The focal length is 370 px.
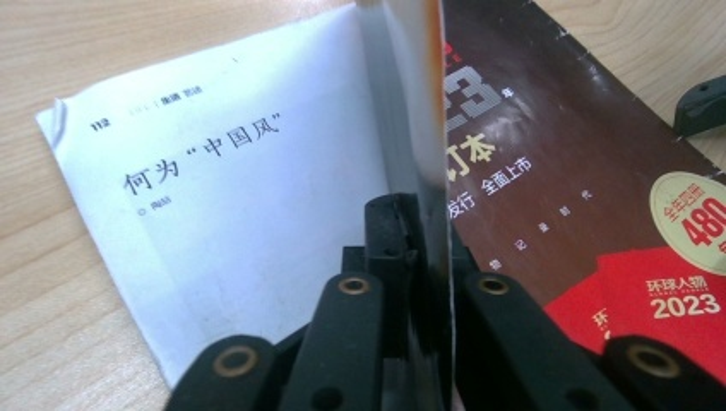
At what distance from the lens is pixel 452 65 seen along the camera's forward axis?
0.519 feet

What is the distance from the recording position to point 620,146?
0.507ft

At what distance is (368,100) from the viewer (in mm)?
150

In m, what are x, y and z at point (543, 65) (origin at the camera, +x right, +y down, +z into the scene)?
(0.082, -0.064, 0.168)

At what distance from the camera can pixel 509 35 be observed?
0.173 metres

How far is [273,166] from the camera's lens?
13.4 centimetres

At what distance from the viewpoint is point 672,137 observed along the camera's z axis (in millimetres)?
162

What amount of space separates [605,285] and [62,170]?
18.5 cm

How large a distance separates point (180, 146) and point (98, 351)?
0.226ft

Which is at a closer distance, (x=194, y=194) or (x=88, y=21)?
(x=194, y=194)

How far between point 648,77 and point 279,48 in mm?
181

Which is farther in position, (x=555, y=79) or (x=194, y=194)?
(x=555, y=79)

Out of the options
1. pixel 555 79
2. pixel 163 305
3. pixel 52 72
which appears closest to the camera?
pixel 163 305

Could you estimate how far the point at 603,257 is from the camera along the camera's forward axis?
12.9 centimetres

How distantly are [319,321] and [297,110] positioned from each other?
103 mm

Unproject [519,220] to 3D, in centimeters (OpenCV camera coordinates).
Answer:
(5.5, 0.5, 13.1)

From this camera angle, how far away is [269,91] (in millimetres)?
147

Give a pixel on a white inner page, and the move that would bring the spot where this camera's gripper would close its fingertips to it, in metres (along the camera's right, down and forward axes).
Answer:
(240, 189), offset (-0.052, -0.013, 0.015)
